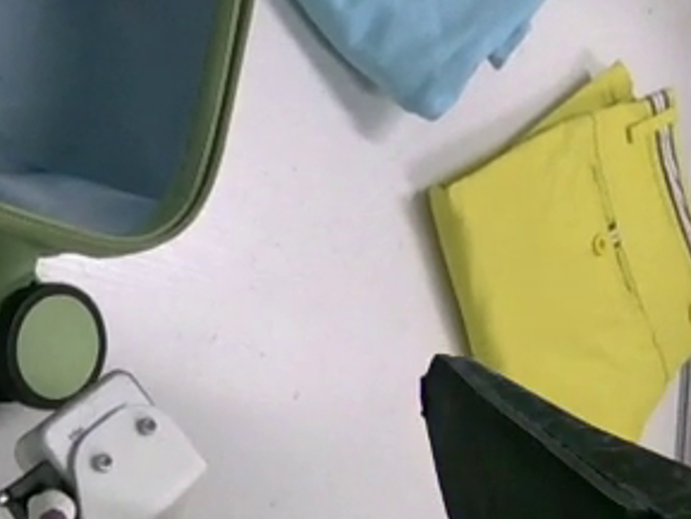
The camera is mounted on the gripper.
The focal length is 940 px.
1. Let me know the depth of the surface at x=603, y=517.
0.09 metres
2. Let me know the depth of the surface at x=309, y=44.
0.57 metres
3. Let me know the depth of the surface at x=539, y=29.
0.75 metres
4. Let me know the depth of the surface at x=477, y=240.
0.63 metres
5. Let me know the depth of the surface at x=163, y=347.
0.48 metres
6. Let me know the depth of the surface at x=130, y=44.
0.41 metres
